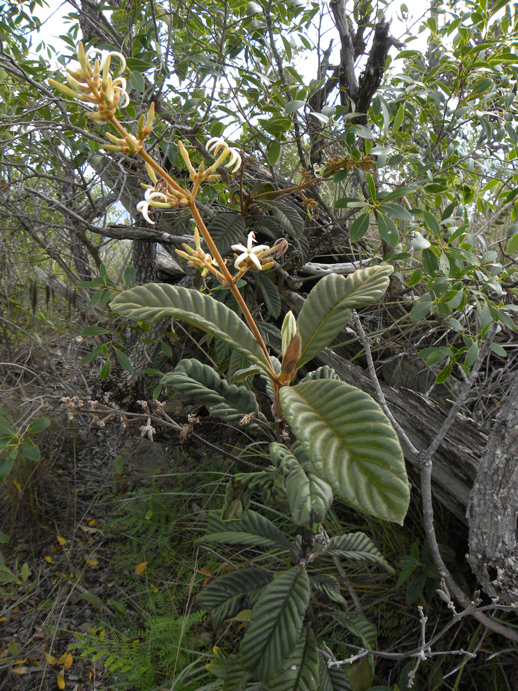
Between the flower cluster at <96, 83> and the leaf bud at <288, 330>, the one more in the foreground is the flower cluster.
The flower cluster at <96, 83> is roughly 3 inches across.
